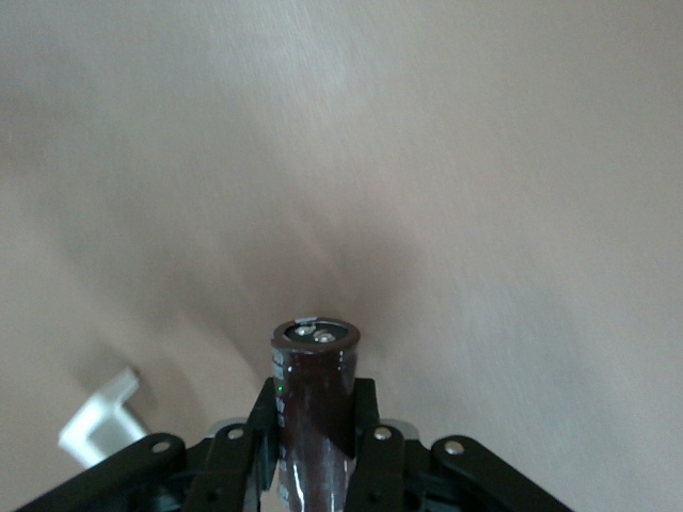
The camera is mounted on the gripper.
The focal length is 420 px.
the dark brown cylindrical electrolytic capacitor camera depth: 5 inches
